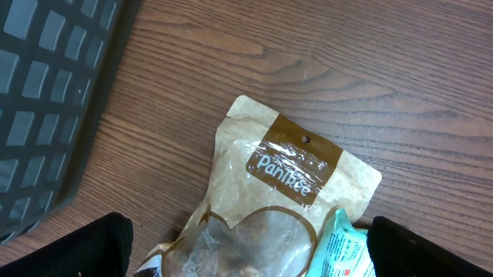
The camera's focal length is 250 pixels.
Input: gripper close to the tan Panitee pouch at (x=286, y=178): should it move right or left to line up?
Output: right
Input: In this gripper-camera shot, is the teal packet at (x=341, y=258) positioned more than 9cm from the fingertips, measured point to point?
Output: yes
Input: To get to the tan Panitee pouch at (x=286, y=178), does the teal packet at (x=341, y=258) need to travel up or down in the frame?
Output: up
